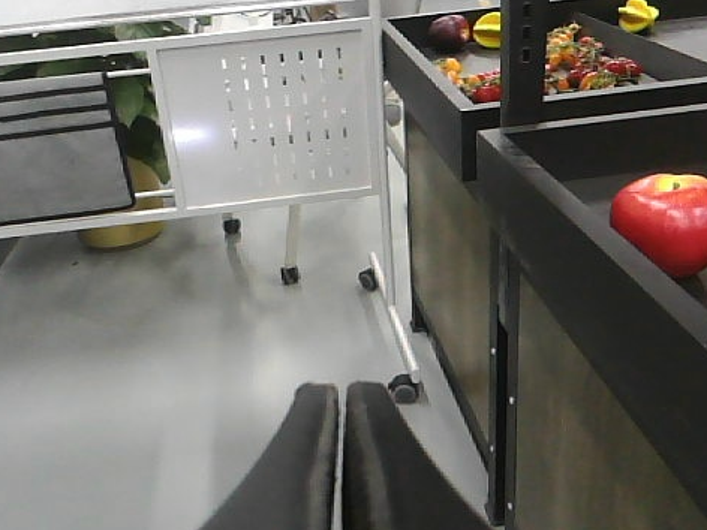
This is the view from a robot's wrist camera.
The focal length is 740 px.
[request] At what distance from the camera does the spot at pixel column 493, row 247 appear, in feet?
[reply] 3.6
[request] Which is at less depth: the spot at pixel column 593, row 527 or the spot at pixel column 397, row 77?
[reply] spot at pixel column 593, row 527
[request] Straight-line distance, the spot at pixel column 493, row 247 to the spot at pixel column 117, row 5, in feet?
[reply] 2.9
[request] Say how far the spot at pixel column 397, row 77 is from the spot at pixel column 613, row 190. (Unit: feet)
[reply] 2.1
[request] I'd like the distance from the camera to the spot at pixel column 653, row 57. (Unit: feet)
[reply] 4.4
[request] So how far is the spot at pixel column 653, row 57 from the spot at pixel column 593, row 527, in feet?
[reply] 2.9
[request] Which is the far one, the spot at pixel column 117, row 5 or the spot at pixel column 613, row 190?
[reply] spot at pixel column 117, row 5
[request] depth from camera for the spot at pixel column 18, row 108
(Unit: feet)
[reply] 4.9
